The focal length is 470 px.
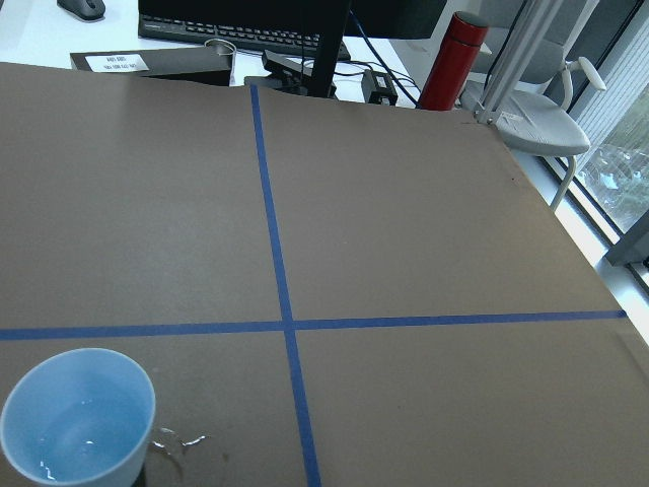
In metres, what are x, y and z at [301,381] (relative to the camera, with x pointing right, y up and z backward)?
(-0.019, -0.116, -0.388)

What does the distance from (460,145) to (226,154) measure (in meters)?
0.35

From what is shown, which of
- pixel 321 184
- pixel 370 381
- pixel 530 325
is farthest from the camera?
pixel 321 184

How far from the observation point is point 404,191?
59.7 centimetres

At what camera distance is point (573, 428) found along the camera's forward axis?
41.8cm

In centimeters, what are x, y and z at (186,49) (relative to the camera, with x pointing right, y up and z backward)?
(-23.2, 32.3, -78.3)

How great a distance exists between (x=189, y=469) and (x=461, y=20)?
28.45 inches

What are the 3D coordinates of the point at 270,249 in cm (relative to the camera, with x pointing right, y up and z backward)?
(-5.6, -0.7, -47.8)

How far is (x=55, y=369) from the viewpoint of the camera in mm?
278

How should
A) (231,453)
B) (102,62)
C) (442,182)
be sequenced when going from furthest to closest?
(102,62) > (442,182) > (231,453)

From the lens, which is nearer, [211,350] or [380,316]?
[211,350]

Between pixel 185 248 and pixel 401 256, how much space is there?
0.749 feet

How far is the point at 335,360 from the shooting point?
1.341ft

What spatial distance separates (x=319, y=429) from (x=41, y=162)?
15.36 inches

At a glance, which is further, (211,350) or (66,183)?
(66,183)

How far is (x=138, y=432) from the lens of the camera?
30.9 cm

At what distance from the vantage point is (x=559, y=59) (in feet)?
6.11

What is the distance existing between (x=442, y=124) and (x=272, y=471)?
0.58m

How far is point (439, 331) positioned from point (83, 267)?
335 mm

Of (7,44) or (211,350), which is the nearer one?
(211,350)

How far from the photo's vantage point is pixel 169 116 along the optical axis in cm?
59.0

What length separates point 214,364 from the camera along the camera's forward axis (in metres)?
0.38

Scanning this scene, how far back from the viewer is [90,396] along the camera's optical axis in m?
0.31
